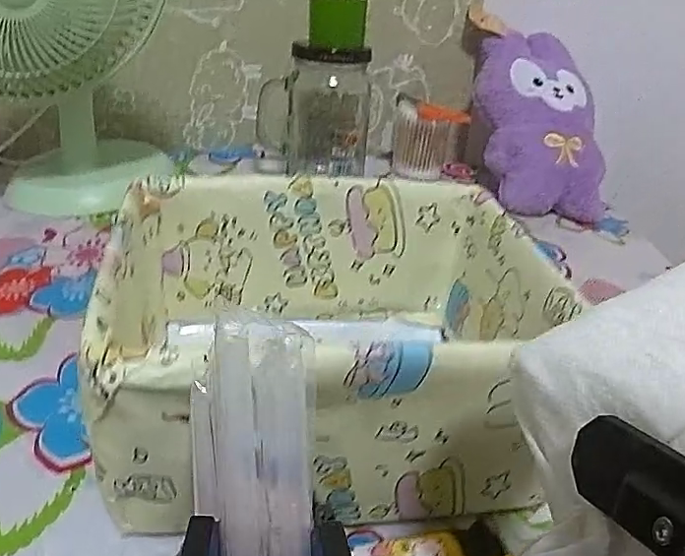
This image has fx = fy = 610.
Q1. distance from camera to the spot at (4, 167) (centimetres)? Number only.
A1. 59.3

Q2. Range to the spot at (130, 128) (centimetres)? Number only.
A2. 64.1

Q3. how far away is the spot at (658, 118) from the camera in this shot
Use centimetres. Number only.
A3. 70.7

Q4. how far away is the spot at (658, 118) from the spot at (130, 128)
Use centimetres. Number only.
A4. 65.7

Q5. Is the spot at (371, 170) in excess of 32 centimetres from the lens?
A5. yes

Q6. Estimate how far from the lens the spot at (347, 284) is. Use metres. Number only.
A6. 0.342

